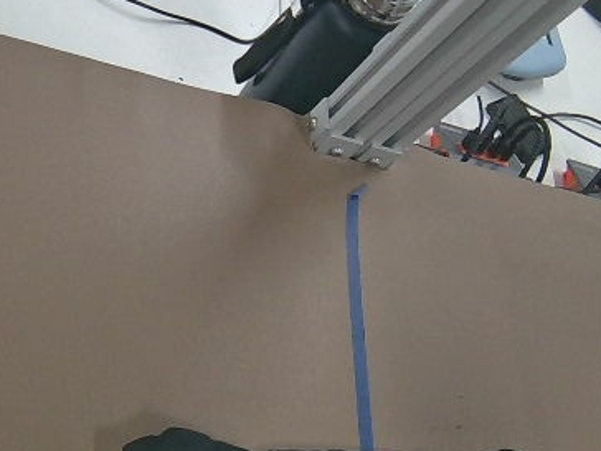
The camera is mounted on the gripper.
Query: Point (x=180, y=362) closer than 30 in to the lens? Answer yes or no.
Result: Yes.
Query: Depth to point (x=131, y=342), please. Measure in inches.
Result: About 16.8 in.
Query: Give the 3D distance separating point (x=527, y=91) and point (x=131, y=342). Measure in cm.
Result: About 61.4 cm.
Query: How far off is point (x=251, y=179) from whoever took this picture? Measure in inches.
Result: About 20.4 in.
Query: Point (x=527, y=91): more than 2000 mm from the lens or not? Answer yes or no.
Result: No.
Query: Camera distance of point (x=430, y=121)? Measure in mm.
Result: About 527 mm.
